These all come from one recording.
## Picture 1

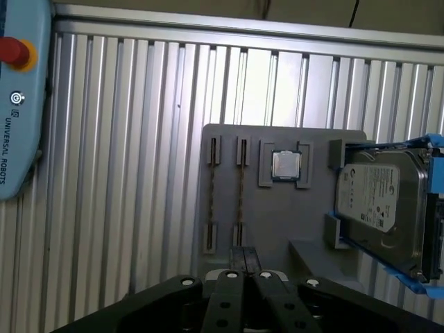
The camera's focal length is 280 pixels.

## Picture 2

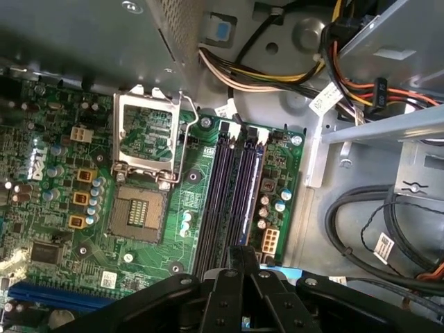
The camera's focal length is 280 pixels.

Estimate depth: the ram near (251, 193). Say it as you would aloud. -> One hundred eighty-seven millimetres
